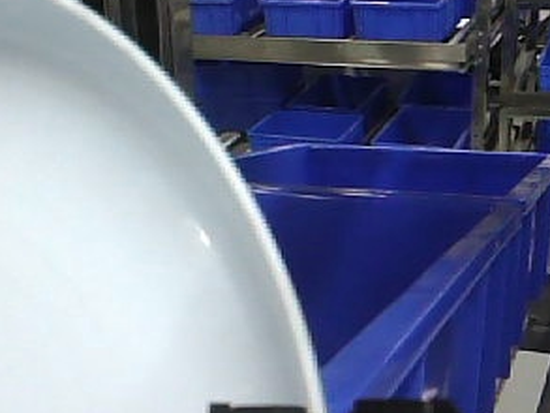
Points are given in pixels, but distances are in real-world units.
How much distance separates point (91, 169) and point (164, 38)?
798mm

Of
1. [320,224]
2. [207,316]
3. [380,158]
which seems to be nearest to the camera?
[207,316]

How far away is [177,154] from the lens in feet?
0.527

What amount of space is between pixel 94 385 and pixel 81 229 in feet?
0.086

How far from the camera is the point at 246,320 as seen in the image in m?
0.159

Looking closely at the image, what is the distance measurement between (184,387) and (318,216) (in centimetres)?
62.3

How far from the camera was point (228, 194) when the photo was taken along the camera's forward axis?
0.503 ft

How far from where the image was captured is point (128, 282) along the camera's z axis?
15.8 centimetres

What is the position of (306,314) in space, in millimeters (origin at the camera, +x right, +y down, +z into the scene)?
(27, 93, 793)

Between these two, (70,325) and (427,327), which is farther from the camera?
(427,327)

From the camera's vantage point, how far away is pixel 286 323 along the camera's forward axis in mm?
146

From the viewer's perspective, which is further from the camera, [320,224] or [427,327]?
[320,224]

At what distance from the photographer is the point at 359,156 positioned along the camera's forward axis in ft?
3.565

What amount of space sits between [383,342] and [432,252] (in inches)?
16.77

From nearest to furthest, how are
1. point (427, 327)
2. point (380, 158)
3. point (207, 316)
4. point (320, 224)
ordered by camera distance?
point (207, 316) < point (427, 327) < point (320, 224) < point (380, 158)

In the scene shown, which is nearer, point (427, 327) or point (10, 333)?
point (10, 333)

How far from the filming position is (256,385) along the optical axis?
157 mm

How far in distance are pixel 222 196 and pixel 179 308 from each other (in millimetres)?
21

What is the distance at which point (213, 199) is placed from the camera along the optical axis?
15.9 cm

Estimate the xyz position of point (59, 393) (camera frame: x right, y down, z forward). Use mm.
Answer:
(-36, 31, 158)

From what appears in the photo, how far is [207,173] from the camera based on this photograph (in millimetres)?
157

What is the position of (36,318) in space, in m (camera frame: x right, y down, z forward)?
(-0.040, 0.019, 0.159)

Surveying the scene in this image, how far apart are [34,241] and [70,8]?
4.1cm
